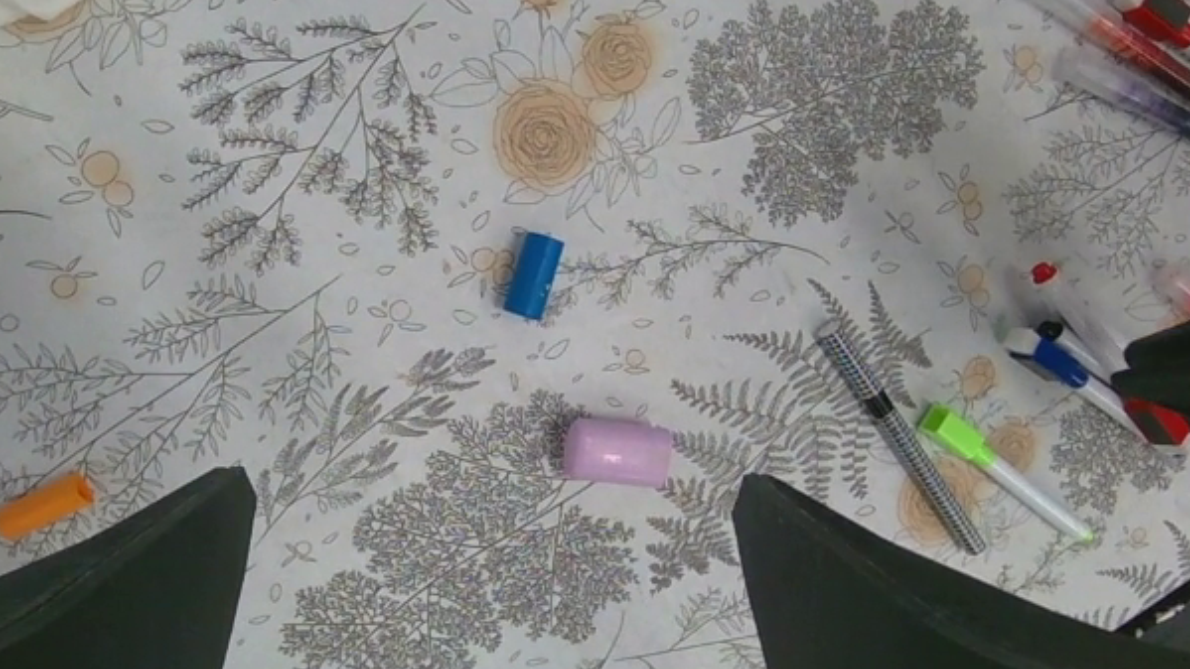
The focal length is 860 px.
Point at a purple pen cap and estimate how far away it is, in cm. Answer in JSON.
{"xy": [618, 449], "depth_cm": 32.4}
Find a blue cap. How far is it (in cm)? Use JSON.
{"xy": [543, 249], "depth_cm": 31.5}
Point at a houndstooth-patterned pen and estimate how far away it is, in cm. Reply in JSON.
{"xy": [835, 344], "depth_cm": 34.9}
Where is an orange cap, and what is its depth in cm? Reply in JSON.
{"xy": [62, 497], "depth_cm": 29.6}
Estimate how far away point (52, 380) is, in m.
0.30
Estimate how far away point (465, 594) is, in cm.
34.0
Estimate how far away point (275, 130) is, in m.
0.30
